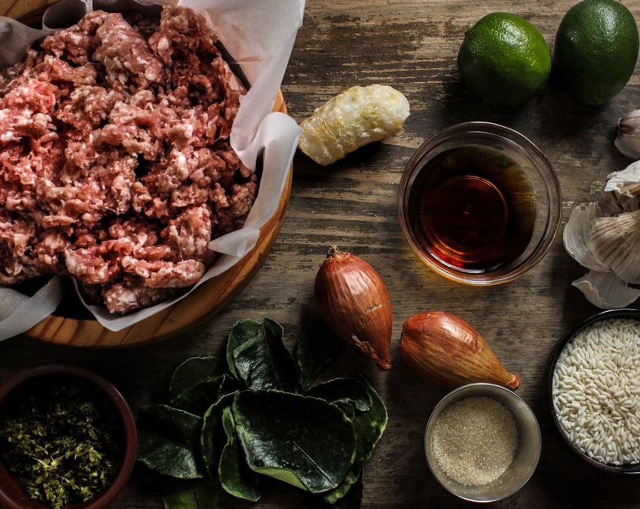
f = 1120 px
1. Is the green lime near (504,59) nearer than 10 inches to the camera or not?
no
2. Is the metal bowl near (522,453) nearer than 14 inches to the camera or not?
no
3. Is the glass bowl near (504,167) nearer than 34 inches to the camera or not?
yes
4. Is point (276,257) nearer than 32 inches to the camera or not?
yes
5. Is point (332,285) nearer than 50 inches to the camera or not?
yes
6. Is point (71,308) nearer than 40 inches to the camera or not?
yes
